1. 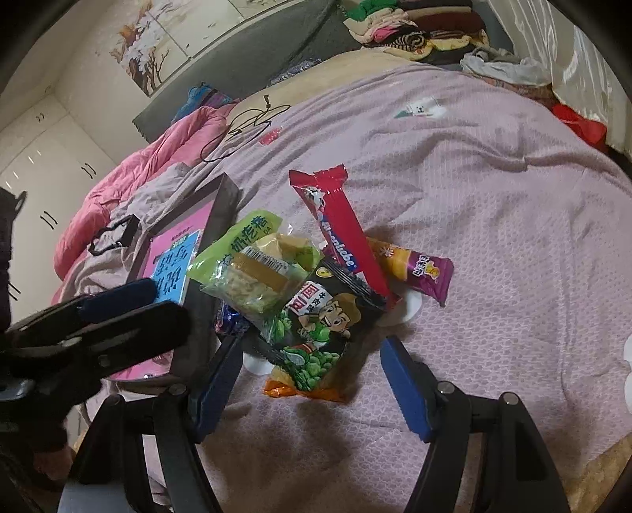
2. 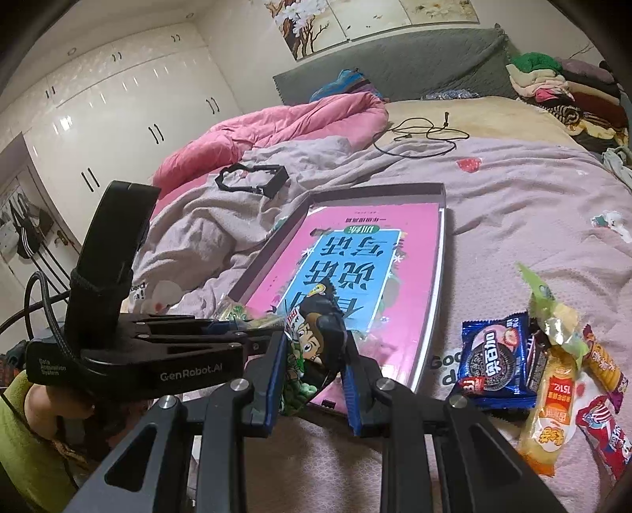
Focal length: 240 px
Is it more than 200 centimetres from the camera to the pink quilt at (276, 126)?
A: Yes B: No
B
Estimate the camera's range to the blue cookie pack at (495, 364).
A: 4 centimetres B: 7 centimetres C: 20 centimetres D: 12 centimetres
D
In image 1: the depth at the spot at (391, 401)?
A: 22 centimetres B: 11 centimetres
B
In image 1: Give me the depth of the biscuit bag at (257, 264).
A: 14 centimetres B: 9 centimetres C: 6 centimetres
A
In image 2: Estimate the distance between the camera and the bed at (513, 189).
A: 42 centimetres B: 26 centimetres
B
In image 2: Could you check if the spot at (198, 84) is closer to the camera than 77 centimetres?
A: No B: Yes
A
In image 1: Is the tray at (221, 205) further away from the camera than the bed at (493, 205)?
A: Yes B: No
A
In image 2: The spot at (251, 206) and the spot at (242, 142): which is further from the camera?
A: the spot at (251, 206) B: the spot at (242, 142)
B
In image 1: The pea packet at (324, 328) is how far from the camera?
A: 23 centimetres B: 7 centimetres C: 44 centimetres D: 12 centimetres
D
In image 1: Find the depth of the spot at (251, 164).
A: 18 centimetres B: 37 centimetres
B
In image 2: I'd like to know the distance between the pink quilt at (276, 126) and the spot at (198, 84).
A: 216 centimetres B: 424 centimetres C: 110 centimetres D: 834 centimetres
A
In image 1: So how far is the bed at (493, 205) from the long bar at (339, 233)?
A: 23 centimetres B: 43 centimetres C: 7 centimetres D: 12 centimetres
D
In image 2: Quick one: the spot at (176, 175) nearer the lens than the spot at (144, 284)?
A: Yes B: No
B
